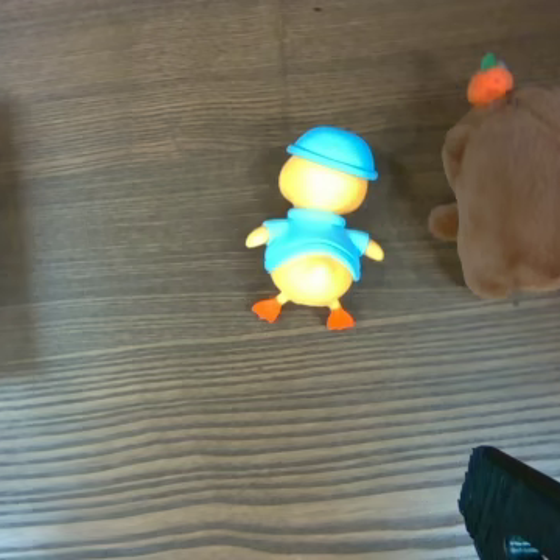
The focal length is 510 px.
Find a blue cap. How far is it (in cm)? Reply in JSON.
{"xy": [327, 145], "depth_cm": 27.9}
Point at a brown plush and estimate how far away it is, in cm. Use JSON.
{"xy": [548, 220], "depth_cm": 24.2}
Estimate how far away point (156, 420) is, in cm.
31.7
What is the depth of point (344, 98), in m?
0.33
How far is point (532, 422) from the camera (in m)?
0.31
